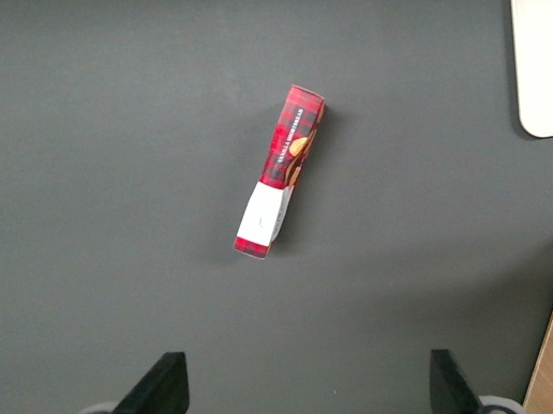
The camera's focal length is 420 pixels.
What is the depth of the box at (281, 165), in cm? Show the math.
Physical span ≈ 20.7 cm
Opposite edges: (249, 255), (309, 91)
Span in the image = √((309 - 249)² + (255 - 91)²) = 175 px
Distance = focal length · physical span / span in the image = 420 · 20.7 / 175 = 49.7 cm
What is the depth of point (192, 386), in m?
0.645
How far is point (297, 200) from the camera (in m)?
0.600
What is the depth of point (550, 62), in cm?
57.4
